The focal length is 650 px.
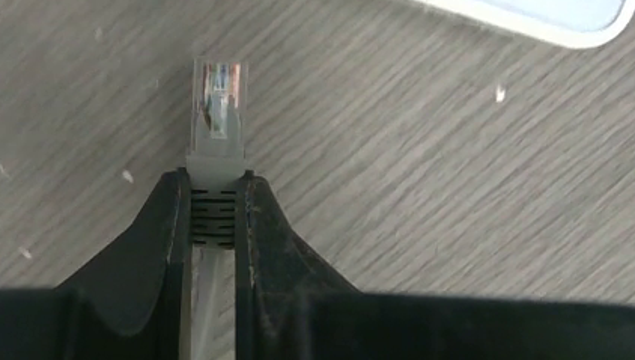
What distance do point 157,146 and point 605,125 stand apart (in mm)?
112

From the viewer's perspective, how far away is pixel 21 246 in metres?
0.163

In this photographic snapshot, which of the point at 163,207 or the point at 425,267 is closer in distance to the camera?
the point at 163,207

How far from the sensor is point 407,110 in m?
0.165

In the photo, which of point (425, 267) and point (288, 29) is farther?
point (425, 267)

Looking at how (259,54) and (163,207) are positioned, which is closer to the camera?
(163,207)

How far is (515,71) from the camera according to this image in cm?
16.6

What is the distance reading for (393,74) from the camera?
162 millimetres

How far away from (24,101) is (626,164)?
0.498 ft

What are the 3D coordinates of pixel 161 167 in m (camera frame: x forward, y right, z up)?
(0.162, -0.040, 0.003)

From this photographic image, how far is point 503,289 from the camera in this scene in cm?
18.1

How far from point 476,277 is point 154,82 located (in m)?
0.097

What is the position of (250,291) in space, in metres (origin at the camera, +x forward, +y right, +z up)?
(0.083, -0.009, -0.014)

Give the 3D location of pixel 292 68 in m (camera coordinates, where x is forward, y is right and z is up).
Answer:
(0.159, -0.006, 0.027)

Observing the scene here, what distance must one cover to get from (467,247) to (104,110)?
0.324 ft

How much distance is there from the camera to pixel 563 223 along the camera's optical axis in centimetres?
17.7

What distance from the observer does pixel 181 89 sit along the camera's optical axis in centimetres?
15.7

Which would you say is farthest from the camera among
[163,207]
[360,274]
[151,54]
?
[360,274]

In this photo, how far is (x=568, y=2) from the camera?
0.140m

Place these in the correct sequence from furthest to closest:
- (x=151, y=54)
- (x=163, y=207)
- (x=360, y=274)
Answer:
1. (x=360, y=274)
2. (x=151, y=54)
3. (x=163, y=207)

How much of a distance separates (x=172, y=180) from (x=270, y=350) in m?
0.096

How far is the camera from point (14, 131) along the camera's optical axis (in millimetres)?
155

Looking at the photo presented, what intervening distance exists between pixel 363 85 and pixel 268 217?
0.060 m
